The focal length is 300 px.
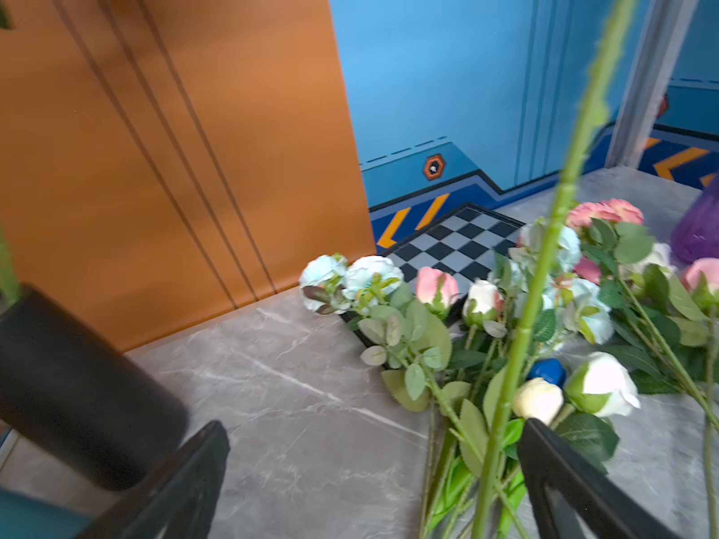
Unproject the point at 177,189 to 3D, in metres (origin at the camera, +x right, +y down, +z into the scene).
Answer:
(-0.250, -0.104, 0.431)

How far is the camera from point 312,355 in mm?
422

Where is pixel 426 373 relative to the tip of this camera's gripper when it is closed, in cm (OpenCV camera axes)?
(5.8, 4.2, 18.7)

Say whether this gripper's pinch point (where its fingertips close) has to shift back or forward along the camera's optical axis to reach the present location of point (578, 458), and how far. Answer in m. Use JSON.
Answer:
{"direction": "back", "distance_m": 0.021}

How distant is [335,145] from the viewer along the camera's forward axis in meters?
0.463

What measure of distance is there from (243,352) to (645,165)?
864mm

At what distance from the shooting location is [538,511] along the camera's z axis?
0.282 feet

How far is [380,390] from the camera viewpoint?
1.182 feet

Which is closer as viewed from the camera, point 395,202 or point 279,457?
point 279,457

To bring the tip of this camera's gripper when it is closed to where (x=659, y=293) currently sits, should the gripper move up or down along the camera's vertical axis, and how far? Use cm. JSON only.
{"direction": "up", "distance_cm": 2.3}

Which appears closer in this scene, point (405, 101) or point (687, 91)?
point (405, 101)

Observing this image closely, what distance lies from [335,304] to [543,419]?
242mm

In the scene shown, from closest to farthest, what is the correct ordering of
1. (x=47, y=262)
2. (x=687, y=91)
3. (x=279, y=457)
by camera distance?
1. (x=279, y=457)
2. (x=47, y=262)
3. (x=687, y=91)

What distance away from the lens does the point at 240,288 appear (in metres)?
0.541

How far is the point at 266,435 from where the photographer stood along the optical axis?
0.351 meters

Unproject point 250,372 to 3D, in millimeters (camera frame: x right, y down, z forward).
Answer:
(-146, 130, 422)

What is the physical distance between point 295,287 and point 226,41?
33.8cm

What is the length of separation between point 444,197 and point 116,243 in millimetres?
532

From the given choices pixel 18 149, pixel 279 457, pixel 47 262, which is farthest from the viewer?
pixel 47 262

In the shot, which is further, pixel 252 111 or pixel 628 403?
pixel 252 111

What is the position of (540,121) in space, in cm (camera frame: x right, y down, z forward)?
(34.8, -26.5, 55.5)

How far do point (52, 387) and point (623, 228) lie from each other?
0.643 meters

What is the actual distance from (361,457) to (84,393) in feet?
0.848

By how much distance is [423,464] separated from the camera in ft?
0.971

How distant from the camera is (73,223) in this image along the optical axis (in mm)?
415

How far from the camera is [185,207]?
44.6 centimetres

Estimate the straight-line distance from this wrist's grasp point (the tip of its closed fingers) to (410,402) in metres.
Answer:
0.223
